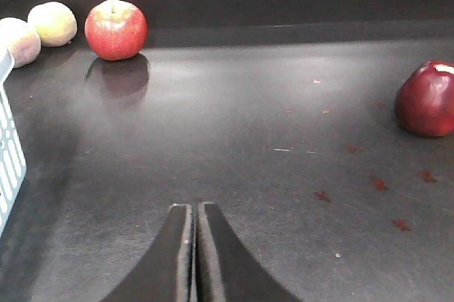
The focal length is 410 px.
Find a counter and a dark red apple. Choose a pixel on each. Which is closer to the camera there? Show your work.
Counter: at (217, 138), depth ≈ 51.5 cm
Dark red apple: at (427, 99), depth ≈ 46.3 cm
Depths: 46.3 < 51.5
Answer: dark red apple
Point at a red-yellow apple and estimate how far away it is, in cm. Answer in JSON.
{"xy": [116, 29], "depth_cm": 64.6}
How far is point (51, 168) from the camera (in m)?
0.48
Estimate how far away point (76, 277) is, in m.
0.36
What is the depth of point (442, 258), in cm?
36.2
